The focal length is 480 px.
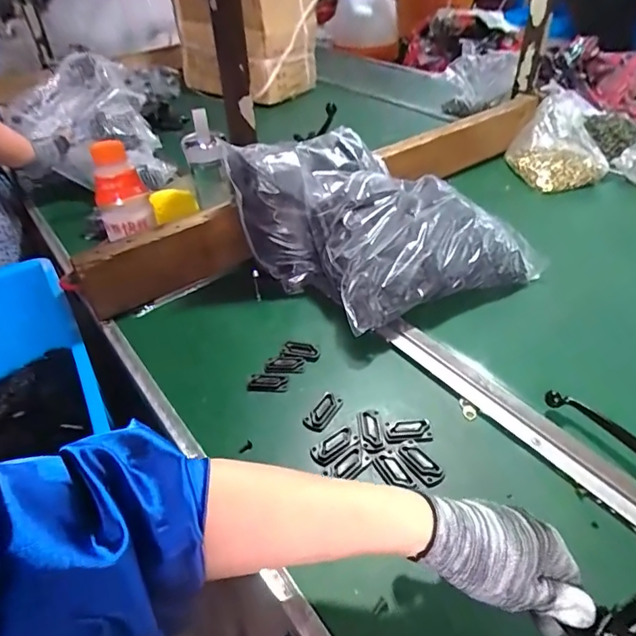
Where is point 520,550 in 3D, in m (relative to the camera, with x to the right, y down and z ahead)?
(0.128, 0.148, 0.306)

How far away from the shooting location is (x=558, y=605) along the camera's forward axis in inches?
12.42

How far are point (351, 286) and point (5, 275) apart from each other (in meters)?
0.599

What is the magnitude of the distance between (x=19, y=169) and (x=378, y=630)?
91.8cm

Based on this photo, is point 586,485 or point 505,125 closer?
point 586,485

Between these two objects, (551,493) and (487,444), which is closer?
(551,493)

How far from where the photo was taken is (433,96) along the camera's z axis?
3.815 ft

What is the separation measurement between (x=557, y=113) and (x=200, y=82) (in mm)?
1007

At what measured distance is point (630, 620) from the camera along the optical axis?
317 mm

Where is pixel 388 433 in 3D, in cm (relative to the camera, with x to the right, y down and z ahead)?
(7.0, 11.5, 48.0)

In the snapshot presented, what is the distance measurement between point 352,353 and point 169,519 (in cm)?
32.3

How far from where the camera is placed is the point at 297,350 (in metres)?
0.575

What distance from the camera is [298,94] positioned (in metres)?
1.334

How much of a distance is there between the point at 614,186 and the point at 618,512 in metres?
0.659

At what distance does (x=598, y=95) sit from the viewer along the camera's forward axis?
69.22 inches

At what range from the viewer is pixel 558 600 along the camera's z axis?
1.036 ft

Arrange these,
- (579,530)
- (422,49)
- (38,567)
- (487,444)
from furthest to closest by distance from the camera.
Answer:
(422,49), (487,444), (579,530), (38,567)

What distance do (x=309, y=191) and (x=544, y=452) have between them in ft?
1.338

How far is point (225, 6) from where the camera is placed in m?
0.524

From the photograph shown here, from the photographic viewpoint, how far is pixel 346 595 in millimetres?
371

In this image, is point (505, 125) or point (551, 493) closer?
point (551, 493)

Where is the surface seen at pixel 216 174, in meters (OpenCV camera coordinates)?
(-0.149, -0.211, 0.708)

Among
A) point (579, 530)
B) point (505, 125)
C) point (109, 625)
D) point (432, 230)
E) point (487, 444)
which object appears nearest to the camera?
point (109, 625)
